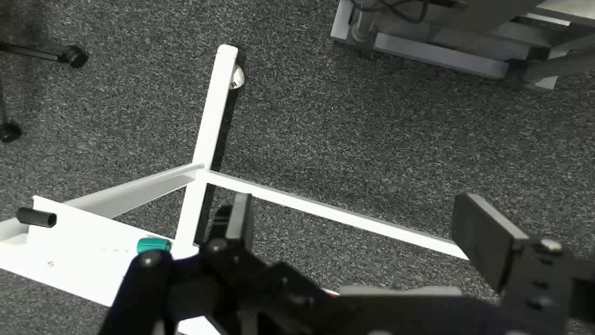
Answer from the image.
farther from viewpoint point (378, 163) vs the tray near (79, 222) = point (378, 163)
